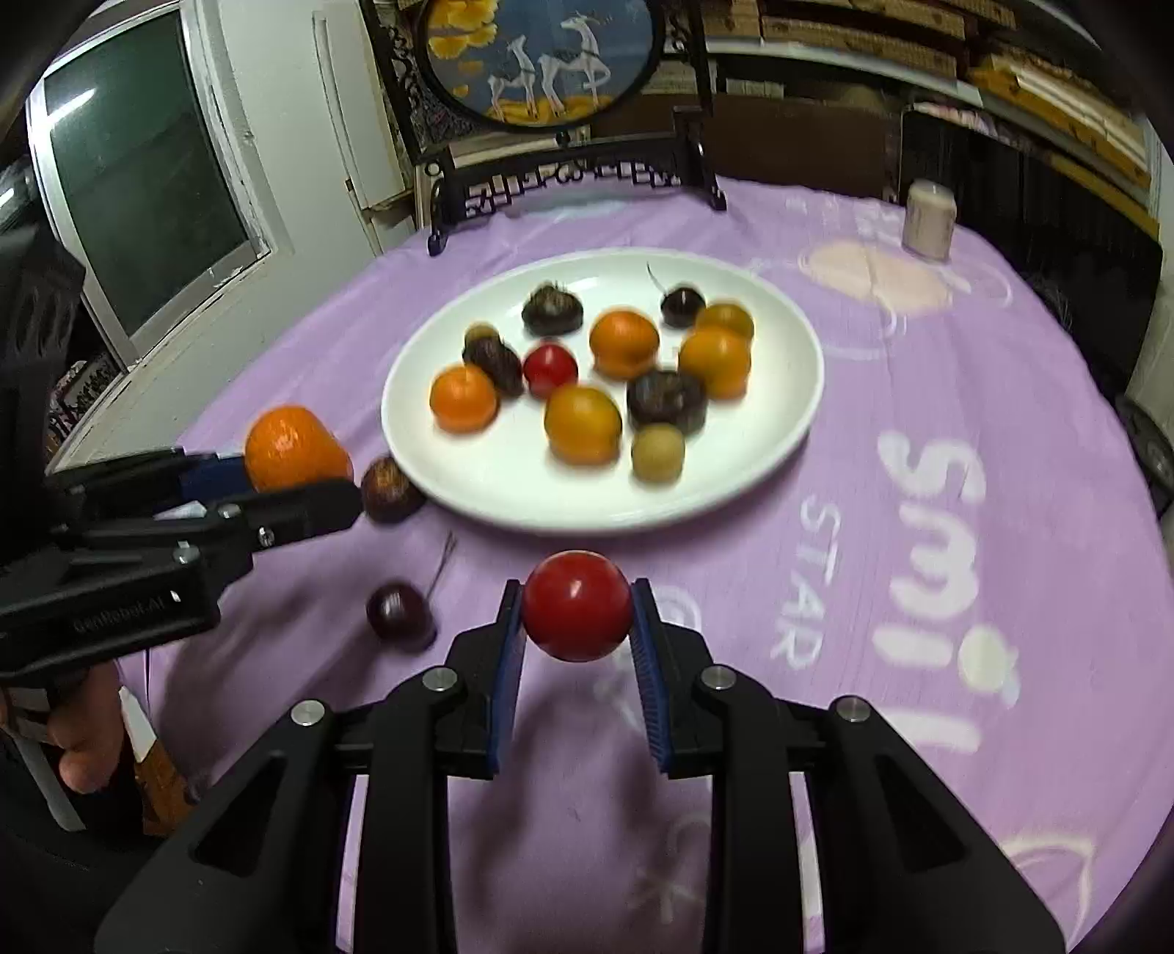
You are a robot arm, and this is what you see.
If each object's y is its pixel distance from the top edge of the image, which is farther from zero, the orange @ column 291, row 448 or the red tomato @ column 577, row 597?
the red tomato
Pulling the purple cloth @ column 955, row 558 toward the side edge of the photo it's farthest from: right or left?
left
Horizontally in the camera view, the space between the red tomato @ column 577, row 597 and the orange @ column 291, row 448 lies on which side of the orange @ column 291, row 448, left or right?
right
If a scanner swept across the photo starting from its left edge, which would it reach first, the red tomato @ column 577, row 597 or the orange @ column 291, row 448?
the orange
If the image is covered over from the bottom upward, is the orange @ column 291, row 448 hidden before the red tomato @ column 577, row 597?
no
